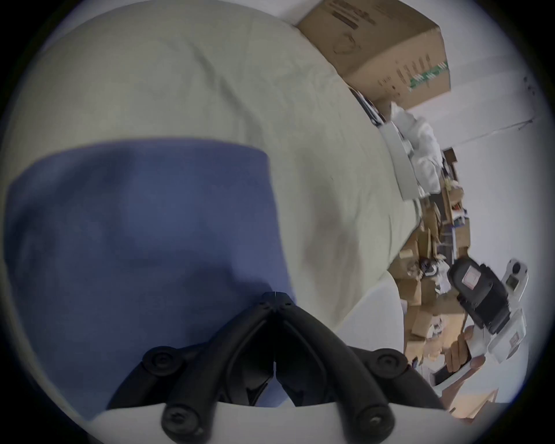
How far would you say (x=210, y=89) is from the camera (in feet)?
0.415

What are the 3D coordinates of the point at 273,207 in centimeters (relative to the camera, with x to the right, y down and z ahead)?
(-0.4, -1.4, 14.2)

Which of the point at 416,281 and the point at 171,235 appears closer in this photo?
the point at 171,235

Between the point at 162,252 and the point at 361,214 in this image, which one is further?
the point at 361,214

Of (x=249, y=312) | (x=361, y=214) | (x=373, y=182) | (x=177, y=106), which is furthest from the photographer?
(x=373, y=182)

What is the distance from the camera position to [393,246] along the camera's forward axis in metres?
0.306

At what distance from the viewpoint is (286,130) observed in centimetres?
17.5

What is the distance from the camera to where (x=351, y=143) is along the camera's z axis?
272 millimetres

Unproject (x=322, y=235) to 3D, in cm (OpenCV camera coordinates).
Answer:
(4.8, 1.4, 17.5)

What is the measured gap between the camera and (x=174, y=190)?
0.314 ft

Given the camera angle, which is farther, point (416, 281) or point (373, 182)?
point (416, 281)

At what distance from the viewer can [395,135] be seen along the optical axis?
403 millimetres

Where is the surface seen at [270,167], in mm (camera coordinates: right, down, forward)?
(-7, -53, 150)

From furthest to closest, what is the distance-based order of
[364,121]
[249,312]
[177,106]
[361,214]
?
[364,121] → [361,214] → [177,106] → [249,312]

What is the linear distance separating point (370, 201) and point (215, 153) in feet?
0.867

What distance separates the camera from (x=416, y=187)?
15.24 inches

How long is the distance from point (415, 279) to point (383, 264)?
108.0cm

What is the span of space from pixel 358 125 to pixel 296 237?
1.158 ft

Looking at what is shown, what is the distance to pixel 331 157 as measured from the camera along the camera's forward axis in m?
0.218

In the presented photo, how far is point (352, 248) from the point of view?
8.13 inches

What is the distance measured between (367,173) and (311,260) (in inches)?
9.01

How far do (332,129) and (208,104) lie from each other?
201 mm

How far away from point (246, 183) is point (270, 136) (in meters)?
0.069
